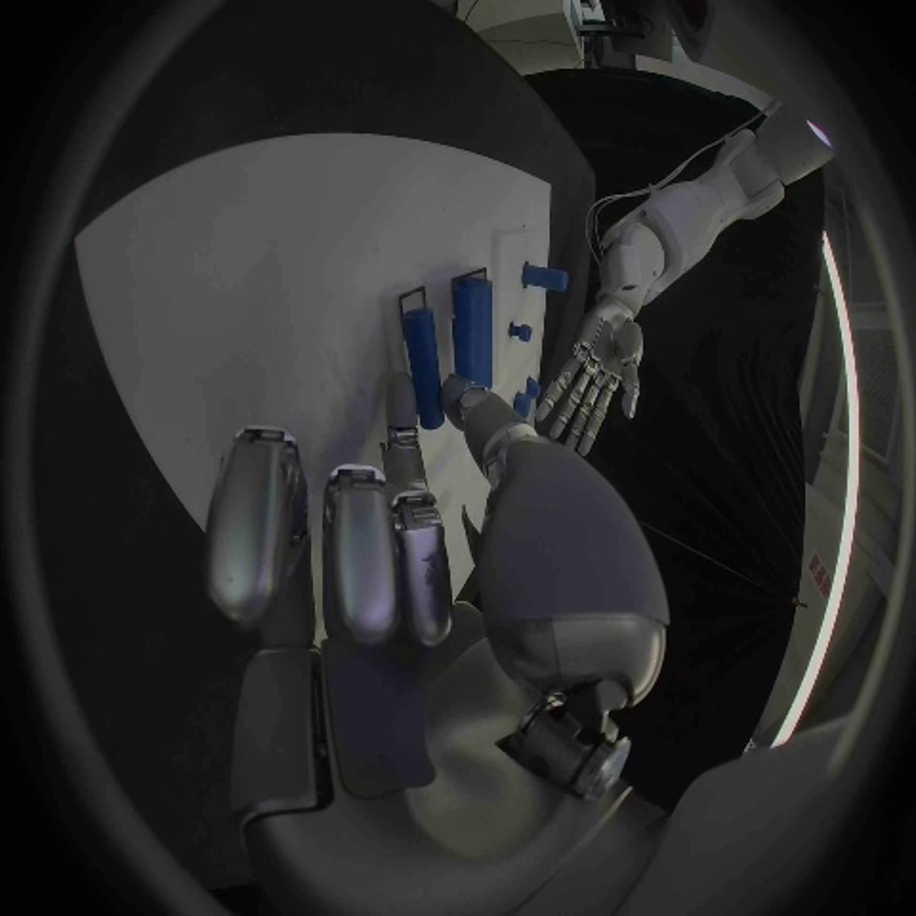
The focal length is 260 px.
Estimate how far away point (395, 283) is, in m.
0.128
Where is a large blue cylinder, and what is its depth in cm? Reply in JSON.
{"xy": [472, 296], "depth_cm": 14.5}
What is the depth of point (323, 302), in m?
0.099
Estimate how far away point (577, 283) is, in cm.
47.3
